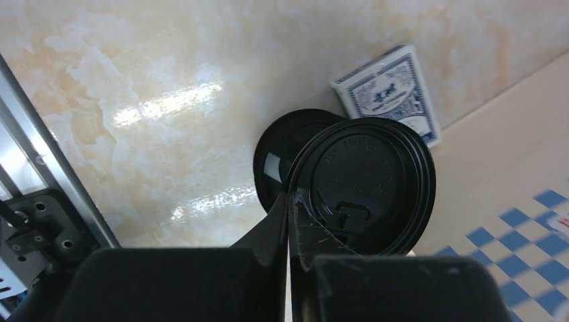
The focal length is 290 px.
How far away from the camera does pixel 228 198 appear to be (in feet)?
0.87

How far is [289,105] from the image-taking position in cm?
24.1

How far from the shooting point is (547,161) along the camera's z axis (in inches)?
7.59

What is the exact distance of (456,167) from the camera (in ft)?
0.76

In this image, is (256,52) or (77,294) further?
(256,52)

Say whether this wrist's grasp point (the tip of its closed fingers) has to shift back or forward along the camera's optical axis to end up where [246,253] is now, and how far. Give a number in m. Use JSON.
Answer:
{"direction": "back", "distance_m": 0.115}

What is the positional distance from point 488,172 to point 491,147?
1.06 inches

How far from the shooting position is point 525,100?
24.4cm

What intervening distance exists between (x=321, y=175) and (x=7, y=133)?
0.24 m

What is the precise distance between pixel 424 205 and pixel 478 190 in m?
0.06

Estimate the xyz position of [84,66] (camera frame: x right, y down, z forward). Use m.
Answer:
(-0.148, -0.069, 0.208)

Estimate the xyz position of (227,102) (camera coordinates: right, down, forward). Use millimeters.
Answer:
(-50, -47, 233)

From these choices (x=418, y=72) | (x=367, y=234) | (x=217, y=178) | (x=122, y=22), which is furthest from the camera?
(x=217, y=178)

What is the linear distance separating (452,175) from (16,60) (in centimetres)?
33.1

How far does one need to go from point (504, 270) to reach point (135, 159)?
10.55 inches

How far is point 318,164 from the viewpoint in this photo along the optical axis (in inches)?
6.28

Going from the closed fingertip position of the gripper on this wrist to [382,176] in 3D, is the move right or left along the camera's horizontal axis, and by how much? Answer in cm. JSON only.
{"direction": "right", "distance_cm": 5.5}

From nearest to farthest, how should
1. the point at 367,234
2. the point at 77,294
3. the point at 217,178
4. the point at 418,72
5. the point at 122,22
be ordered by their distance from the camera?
the point at 77,294 → the point at 367,234 → the point at 122,22 → the point at 418,72 → the point at 217,178

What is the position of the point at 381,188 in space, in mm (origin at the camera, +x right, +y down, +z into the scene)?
(55, 16, 172)

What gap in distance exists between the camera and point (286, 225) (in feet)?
0.33

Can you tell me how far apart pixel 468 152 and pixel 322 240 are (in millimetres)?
207

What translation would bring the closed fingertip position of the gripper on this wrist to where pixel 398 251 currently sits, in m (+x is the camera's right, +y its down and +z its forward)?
(0.066, 0.035, 0.024)

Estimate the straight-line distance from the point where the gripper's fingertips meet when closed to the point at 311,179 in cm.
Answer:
1.9

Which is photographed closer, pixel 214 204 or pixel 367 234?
pixel 367 234

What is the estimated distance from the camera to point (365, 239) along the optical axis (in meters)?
0.17

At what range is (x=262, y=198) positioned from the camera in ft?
0.70
